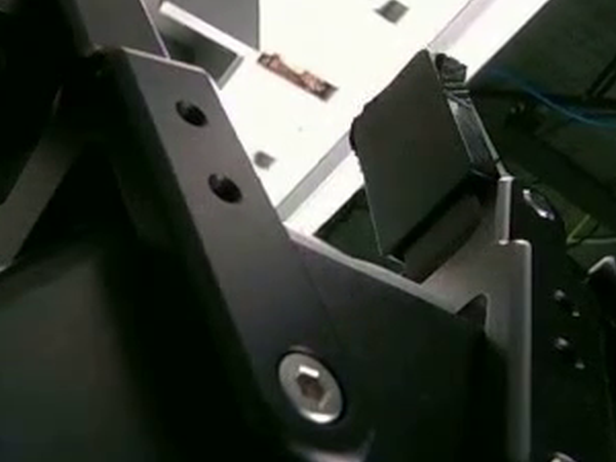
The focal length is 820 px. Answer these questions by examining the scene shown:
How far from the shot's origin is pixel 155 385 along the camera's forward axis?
0.072 m

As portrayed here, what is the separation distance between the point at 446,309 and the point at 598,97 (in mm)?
1236

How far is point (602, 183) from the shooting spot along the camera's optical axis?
1440mm

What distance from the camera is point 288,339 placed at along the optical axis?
74 millimetres

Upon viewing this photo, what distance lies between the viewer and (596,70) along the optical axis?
1.280 m

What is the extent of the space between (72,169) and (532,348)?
57 millimetres

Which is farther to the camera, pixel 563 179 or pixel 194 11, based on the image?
pixel 563 179

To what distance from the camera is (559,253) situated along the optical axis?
11.8 centimetres

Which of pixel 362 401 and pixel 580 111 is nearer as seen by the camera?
pixel 362 401

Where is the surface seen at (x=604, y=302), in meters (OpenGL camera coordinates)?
(0.043, -0.010, -0.124)

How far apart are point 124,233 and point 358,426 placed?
0.100 ft

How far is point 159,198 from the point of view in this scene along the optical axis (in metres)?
0.080

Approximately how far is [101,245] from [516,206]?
0.067 meters

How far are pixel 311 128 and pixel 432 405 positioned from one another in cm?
23.6

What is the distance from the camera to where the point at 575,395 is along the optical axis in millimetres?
94

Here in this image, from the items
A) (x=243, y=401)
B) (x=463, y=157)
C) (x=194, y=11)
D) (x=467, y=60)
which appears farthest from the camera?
(x=467, y=60)

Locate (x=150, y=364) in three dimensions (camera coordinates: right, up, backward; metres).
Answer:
(-0.014, -0.012, -0.073)

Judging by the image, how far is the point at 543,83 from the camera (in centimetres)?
128.9

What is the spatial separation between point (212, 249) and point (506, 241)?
52 mm

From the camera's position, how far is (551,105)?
4.229 feet

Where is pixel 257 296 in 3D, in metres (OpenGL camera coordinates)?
(-0.005, -0.006, -0.075)

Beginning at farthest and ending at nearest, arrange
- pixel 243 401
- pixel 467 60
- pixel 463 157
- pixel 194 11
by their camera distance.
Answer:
pixel 467 60 → pixel 194 11 → pixel 463 157 → pixel 243 401

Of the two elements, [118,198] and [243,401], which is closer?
[243,401]
